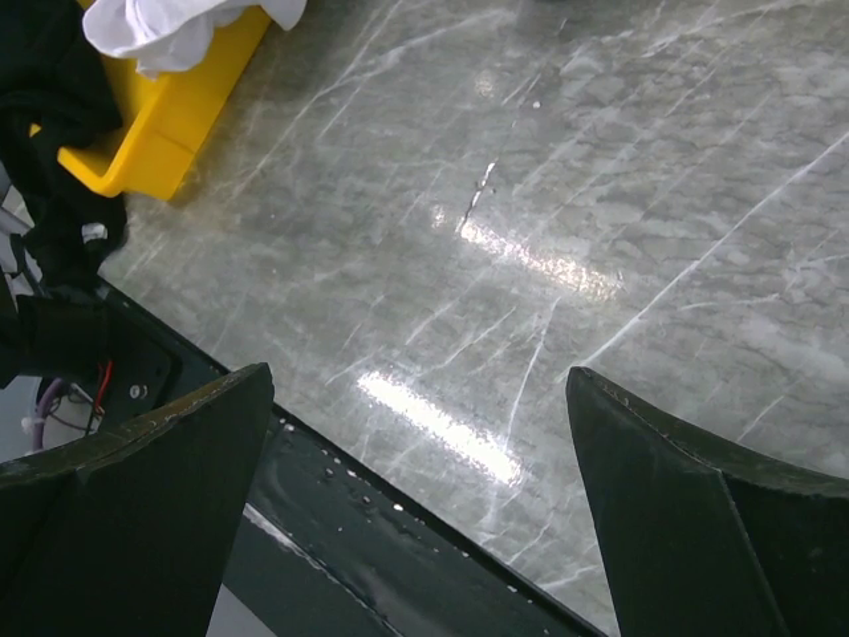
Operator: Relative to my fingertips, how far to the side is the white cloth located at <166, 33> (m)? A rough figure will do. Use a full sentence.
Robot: The arm's lateral step to align the jaws with the white cloth located at <166, 33> is 0.17 m to the left.
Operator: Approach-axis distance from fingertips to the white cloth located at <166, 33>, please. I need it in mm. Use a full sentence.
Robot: Moving straight along its axis, the tool tip reaches the level of the white cloth located at <166, 33> after 271 mm.
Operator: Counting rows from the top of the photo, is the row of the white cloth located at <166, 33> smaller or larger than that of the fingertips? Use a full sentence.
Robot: The row number is smaller for the white cloth located at <166, 33>.
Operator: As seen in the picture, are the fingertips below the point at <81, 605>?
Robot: No.
